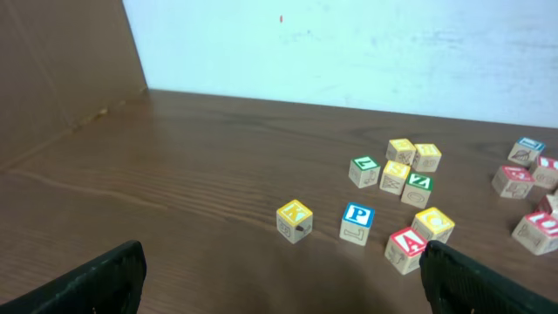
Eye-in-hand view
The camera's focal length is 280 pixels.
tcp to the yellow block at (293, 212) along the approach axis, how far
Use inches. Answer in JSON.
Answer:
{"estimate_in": 7.3}
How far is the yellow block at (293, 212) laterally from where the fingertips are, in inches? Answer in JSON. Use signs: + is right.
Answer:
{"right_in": 0.5}
